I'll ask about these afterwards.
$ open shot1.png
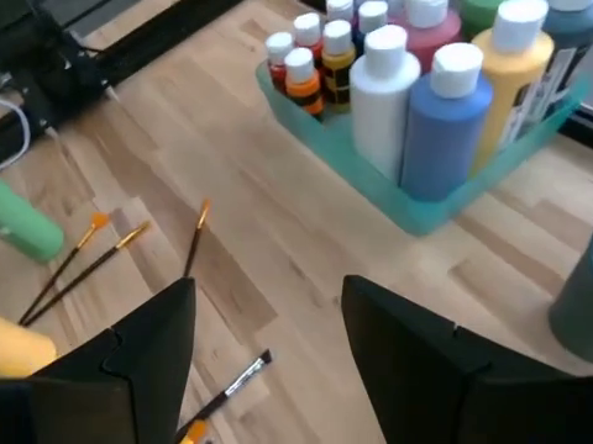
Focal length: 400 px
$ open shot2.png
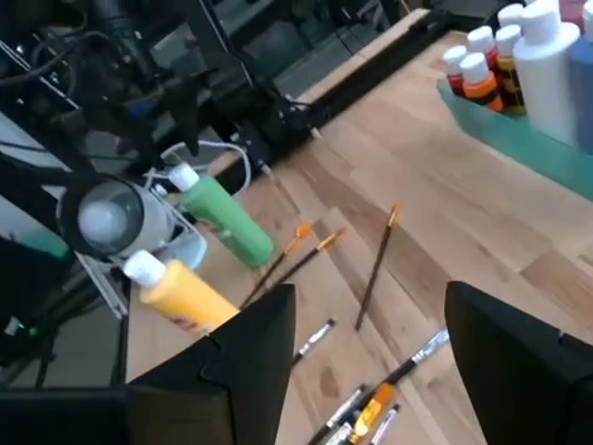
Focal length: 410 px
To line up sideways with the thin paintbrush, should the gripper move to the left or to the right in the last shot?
Right.
